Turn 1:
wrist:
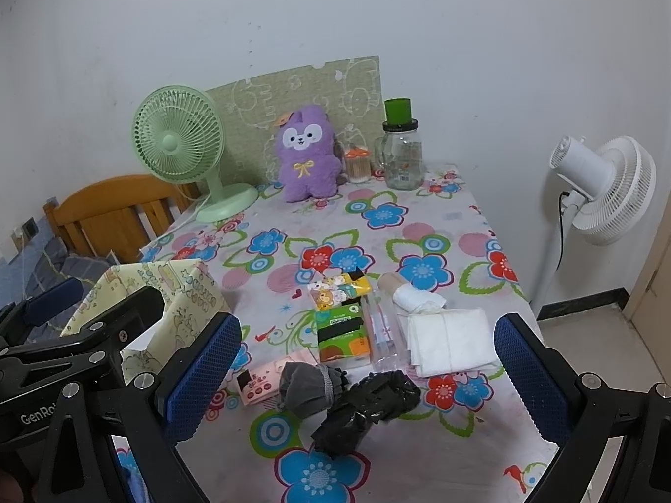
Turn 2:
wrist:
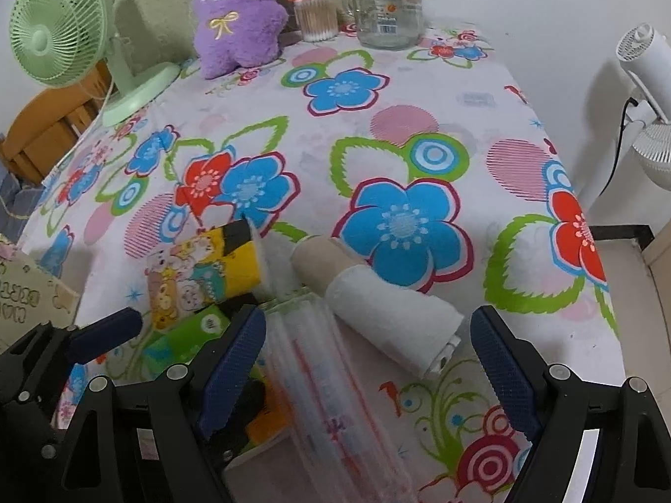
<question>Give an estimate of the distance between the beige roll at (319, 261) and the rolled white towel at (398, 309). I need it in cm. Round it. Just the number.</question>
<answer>5</answer>
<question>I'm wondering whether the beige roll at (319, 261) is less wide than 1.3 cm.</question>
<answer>No</answer>
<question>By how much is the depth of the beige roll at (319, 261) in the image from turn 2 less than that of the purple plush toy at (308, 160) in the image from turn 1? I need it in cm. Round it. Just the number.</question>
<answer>47</answer>
